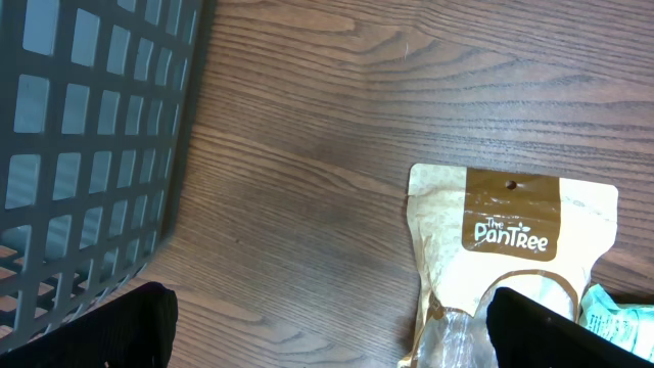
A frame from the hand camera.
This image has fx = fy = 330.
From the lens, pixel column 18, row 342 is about eighteen centimetres away.
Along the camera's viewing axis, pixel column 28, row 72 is fourteen centimetres out.
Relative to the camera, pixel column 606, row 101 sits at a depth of twenty-five centimetres.
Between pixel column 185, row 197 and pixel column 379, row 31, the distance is twenty-four centimetres.
